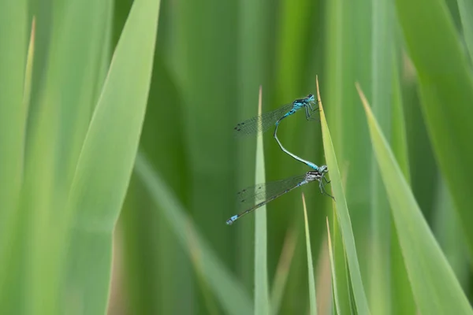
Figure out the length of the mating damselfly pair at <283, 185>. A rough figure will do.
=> ~43 mm.
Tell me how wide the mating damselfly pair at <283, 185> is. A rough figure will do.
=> ~31 mm.
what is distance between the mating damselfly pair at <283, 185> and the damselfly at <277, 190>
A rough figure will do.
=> ~3 mm.
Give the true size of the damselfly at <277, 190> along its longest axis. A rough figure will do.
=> ~35 mm.
